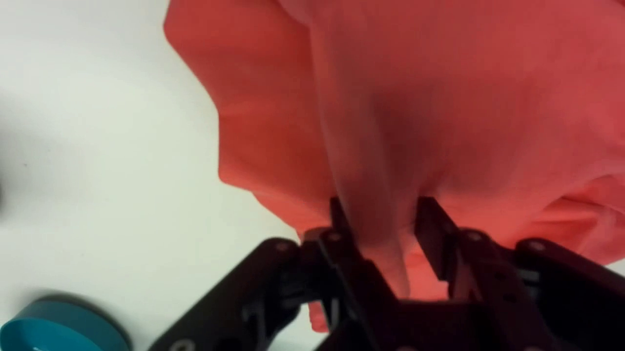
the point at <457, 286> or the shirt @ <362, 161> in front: the point at <457, 286>
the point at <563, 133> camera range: 7.1 inches
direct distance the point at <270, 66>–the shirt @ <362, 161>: 2.4 inches
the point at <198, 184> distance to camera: 10.0 inches
